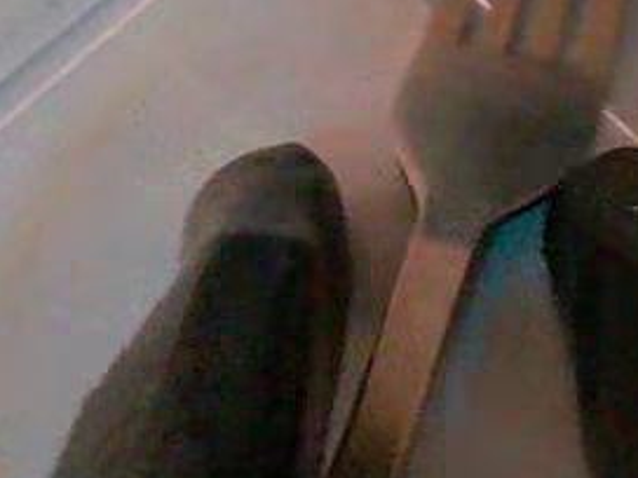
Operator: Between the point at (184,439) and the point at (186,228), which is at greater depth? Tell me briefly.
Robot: The point at (186,228) is the farther one.
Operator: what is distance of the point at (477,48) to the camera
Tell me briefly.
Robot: It's about 11.4 cm away.
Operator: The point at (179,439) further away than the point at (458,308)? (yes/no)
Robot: no
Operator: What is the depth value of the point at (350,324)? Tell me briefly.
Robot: I'd say 10.0 cm.
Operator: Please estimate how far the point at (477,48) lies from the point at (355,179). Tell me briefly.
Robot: The distance is about 2.2 cm.
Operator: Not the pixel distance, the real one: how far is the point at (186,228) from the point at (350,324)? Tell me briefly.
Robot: Straight line: 2.1 cm.
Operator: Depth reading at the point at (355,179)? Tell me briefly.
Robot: 11.2 cm.
